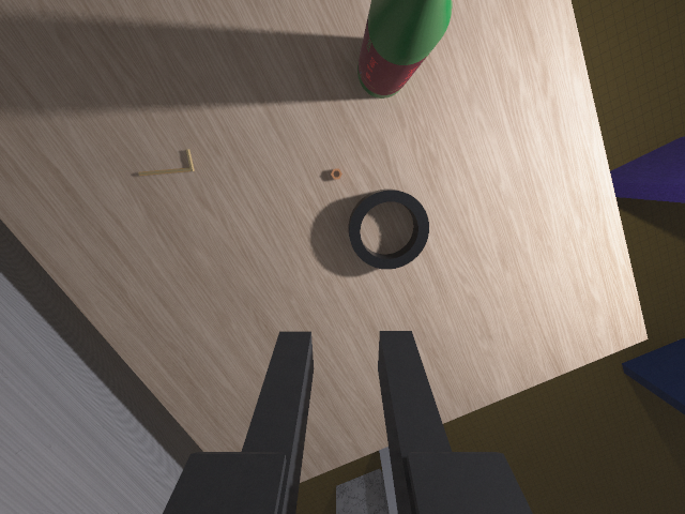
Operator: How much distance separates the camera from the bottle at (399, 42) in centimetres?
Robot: 21.3
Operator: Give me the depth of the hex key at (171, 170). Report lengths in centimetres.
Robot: 36.3
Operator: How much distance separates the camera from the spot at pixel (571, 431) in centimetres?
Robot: 169.3
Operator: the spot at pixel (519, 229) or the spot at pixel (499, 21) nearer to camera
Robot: spot at pixel (499, 21)
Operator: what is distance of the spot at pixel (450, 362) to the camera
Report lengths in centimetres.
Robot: 46.0
